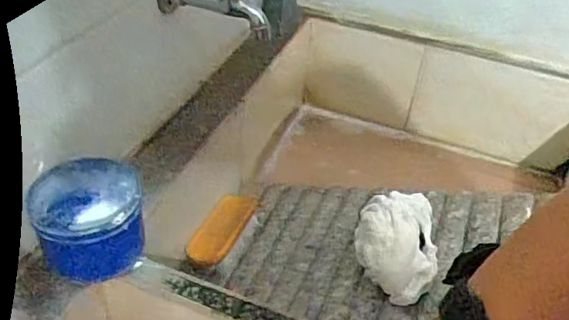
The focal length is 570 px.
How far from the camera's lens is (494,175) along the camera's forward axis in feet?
3.29

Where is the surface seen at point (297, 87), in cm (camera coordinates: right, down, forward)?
(2.3, -13.0, 102.1)

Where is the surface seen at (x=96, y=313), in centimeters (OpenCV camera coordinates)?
(-17.9, 14.6, 54.2)

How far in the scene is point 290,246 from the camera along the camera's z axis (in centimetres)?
73.2

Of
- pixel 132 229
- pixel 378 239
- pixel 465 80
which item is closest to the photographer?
pixel 132 229

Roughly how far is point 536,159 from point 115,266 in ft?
2.55

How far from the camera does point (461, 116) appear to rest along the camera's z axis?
997 millimetres

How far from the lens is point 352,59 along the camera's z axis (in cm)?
97.4

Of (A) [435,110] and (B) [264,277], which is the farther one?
(A) [435,110]

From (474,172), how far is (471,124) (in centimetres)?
8.5

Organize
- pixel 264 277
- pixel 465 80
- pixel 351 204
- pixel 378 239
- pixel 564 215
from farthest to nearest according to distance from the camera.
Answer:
pixel 465 80 > pixel 351 204 > pixel 264 277 > pixel 378 239 > pixel 564 215

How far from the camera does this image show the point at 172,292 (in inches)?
20.89

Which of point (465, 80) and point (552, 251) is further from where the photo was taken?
point (465, 80)

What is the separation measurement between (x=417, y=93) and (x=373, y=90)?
0.252 feet

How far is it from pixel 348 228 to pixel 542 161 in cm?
47.2

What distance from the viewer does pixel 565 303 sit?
327mm

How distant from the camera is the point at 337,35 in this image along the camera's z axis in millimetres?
954

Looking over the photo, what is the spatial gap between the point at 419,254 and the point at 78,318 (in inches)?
13.90

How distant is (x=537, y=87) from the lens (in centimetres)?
90.4

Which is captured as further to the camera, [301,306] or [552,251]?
[301,306]

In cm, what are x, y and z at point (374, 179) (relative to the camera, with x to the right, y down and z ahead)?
(15.8, 3.5, 99.4)

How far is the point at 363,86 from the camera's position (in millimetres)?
1008

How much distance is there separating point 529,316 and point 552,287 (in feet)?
0.07
